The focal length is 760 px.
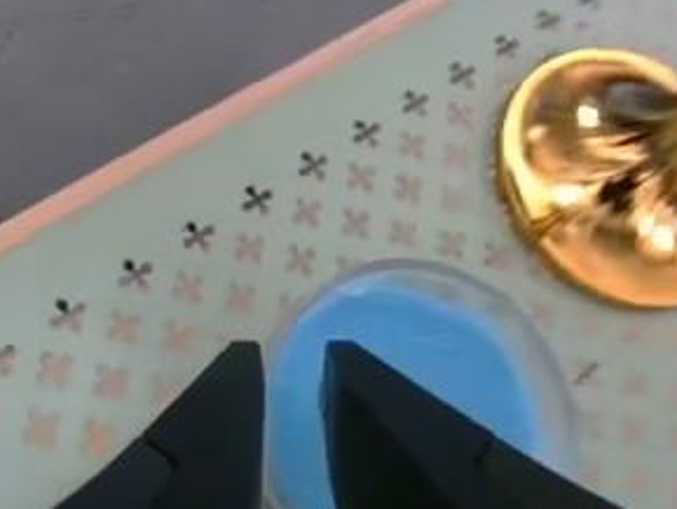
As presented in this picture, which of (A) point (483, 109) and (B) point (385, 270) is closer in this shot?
(B) point (385, 270)

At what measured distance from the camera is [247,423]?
0.08 meters

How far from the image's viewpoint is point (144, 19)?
1352mm

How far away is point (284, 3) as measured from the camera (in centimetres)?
144.6

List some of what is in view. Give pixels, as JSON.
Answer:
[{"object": "blue candle", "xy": [425, 371]}]

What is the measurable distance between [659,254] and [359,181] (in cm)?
7.1

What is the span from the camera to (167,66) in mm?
1331

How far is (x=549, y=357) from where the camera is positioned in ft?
0.57

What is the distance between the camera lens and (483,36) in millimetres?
205

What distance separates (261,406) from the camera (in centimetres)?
8.6

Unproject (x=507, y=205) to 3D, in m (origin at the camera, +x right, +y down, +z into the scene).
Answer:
(0.039, -0.012, 0.189)

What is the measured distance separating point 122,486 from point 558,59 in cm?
17.1

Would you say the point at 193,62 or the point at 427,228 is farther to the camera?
the point at 193,62

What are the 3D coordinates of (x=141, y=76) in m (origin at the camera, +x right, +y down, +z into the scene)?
(-0.349, -0.316, 1.310)

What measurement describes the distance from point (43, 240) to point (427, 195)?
8.8 centimetres

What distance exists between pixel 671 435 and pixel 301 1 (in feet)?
4.57

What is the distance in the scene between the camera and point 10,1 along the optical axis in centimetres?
129.1
